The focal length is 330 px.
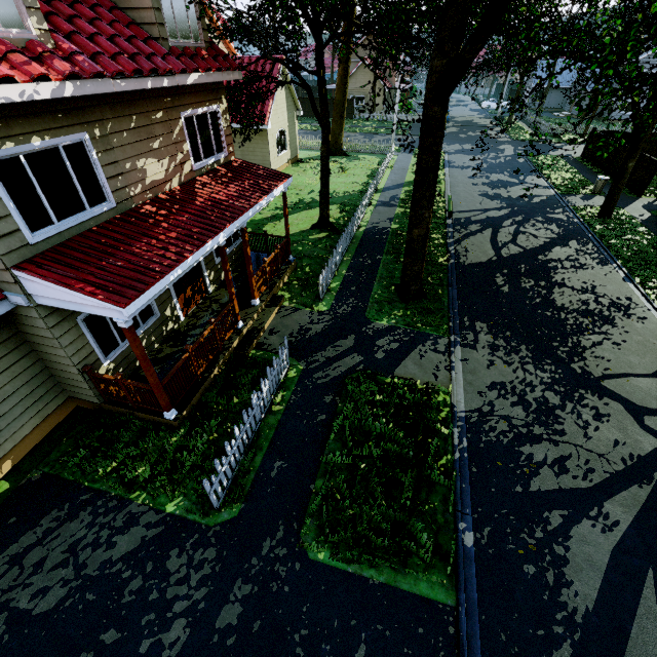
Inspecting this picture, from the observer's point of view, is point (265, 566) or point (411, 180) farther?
point (411, 180)

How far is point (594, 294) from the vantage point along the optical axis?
12.4 m

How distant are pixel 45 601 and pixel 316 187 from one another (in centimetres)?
2157

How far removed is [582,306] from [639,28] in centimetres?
766

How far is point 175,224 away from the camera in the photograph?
741 cm

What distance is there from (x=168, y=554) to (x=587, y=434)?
9.20 m

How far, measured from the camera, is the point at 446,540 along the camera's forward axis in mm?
6035

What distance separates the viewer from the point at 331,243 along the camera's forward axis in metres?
15.2

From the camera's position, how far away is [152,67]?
6844 millimetres

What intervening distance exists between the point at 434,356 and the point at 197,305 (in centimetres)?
761

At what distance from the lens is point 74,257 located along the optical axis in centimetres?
591

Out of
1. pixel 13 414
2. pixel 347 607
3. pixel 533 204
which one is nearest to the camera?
pixel 347 607

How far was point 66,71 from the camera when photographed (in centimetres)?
526

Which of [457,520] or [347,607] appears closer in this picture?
[347,607]

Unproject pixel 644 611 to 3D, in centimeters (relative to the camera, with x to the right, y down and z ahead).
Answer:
(506, 453, 526)

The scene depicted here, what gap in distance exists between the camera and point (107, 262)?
6.02 metres

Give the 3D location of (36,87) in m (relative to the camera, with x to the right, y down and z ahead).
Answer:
(-4.39, -3.62, 4.94)

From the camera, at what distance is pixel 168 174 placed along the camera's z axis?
27.8 ft

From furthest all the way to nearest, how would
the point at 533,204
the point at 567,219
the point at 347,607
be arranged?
the point at 533,204 > the point at 567,219 > the point at 347,607

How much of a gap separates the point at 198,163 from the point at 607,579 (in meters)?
13.1

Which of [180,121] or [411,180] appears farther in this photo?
[411,180]

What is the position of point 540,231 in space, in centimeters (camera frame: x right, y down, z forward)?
(1086, -497, 1683)

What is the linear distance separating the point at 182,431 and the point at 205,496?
1.55m
